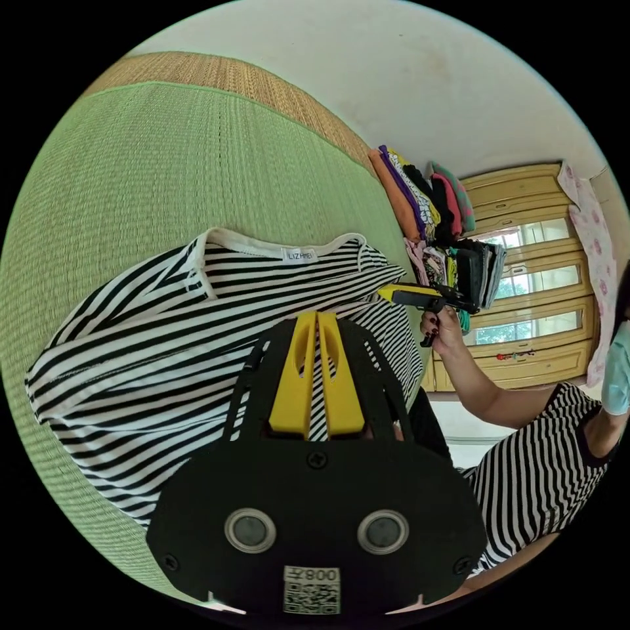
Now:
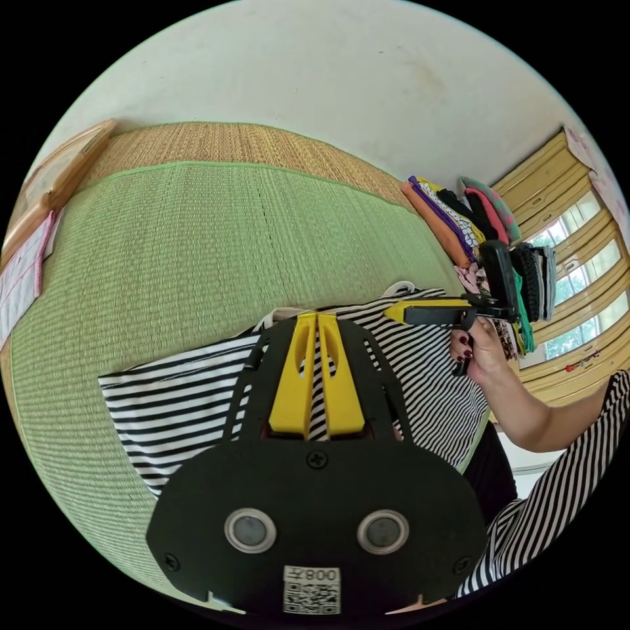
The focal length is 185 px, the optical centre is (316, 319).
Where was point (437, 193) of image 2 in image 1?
[404, 166]
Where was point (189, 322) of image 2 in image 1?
[110, 236]
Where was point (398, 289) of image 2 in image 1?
[348, 240]
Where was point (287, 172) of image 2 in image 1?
[256, 104]
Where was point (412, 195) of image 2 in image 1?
[378, 163]
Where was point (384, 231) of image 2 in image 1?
[342, 183]
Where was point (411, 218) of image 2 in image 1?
[372, 182]
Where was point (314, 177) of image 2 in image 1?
[282, 115]
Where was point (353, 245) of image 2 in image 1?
[308, 185]
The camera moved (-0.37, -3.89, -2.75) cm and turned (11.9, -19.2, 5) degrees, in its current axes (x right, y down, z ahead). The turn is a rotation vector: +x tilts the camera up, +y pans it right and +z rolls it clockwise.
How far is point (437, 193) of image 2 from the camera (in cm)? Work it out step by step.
Same point in image 1: (404, 166)
Lens distortion: too large to triangulate
Depth ~ 67.2 cm
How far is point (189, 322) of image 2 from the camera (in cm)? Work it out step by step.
Same point in image 1: (110, 236)
Lens distortion: too large to triangulate
Depth ~ 19.2 cm
